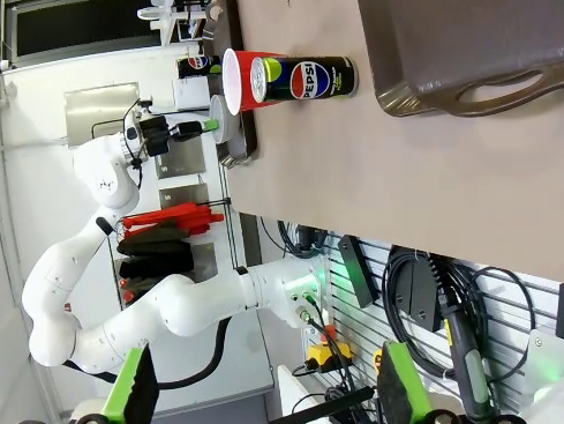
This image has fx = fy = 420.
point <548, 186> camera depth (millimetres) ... 255
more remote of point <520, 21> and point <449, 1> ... point <449, 1>
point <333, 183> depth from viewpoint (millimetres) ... 577
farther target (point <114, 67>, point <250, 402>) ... point <250, 402>
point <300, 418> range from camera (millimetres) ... 620
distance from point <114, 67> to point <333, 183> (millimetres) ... 4233
